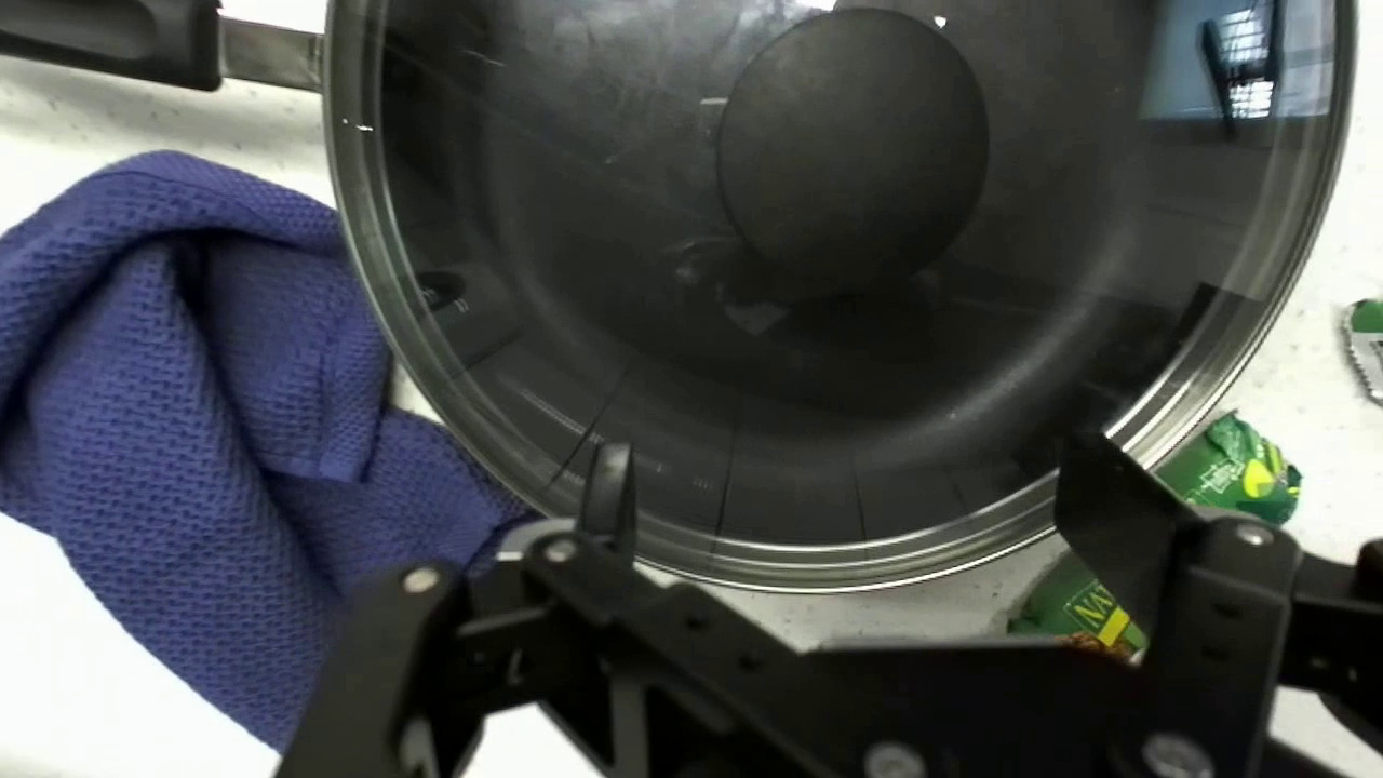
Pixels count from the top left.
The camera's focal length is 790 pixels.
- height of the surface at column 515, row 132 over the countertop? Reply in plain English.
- It's 16 mm up.
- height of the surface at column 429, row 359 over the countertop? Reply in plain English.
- It's 57 mm up.
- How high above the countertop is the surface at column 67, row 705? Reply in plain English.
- It's 0 mm up.
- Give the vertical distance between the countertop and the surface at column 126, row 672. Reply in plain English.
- Its height is 0 mm.
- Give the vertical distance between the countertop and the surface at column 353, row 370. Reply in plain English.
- Its height is 18 mm.
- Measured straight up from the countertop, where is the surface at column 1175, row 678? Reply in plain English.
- Its height is 226 mm.
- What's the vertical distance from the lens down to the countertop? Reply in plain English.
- It's 294 mm up.
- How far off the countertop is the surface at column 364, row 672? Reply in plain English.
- Its height is 221 mm.
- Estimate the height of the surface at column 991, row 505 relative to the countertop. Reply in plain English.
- It's 50 mm up.
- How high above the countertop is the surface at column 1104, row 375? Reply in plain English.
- It's 32 mm up.
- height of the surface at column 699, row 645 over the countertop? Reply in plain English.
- It's 221 mm up.
